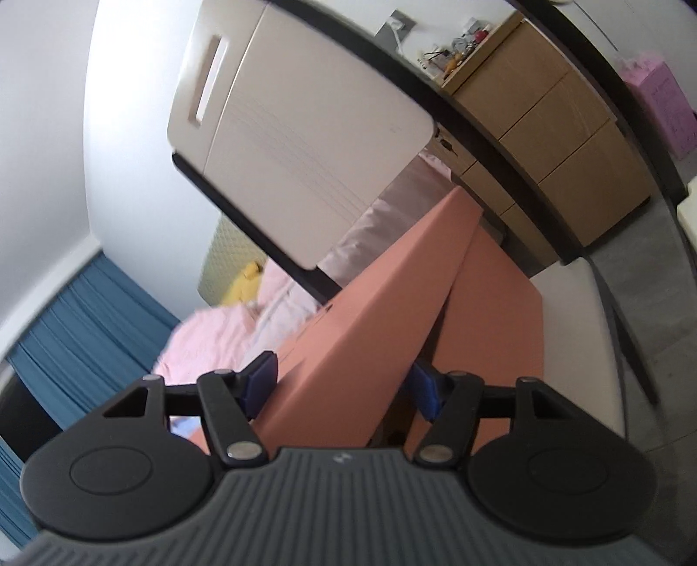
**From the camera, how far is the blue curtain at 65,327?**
223.4 centimetres.

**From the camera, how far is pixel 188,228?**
193.1 centimetres.

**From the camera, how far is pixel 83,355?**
224.2 centimetres.

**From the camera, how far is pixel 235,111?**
35.6 centimetres.

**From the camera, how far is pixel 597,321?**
19.7 centimetres.

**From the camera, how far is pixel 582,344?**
19.7 centimetres.

